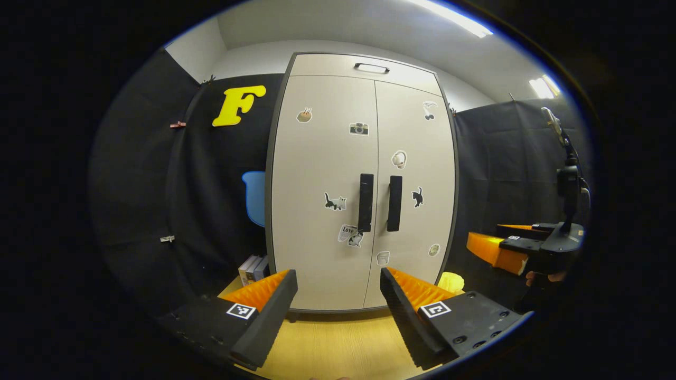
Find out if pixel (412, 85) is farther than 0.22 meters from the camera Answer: yes
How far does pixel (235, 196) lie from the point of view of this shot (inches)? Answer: ~29.3 inches
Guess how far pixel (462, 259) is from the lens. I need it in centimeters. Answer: ~71.2 centimeters
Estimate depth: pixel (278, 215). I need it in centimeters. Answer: ~38.9 centimeters
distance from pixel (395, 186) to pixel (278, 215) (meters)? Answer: ~0.287 meters
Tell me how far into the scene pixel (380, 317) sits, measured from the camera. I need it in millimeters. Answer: ~459 millimeters
